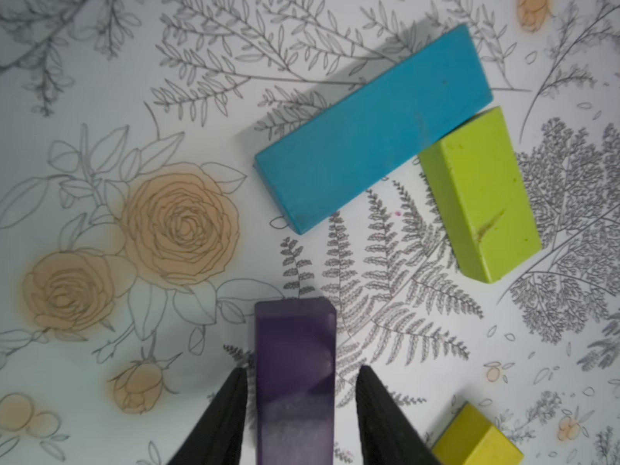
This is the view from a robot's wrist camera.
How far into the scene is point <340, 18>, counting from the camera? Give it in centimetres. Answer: About 9.9 centimetres from the camera.
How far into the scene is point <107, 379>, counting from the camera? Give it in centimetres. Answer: About 9.0 centimetres from the camera.
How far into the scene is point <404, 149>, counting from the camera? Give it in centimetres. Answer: About 9.5 centimetres from the camera.
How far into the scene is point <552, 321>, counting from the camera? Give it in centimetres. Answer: About 14.3 centimetres from the camera.
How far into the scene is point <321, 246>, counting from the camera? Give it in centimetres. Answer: About 10.5 centimetres from the camera.
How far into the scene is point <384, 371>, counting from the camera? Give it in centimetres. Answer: About 11.9 centimetres from the camera.
